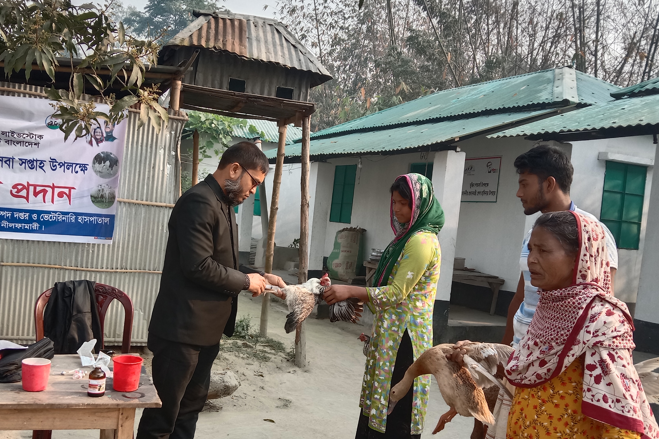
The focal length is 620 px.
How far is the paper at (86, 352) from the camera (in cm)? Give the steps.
Endpoints: (92, 338), (92, 365)
Actual size ~ 9.4 cm
Apparent size = 365 - 338 = 27 px
Distance = focal length * actual size / apparent size = 620 * 9.4 / 27 = 215.9 cm
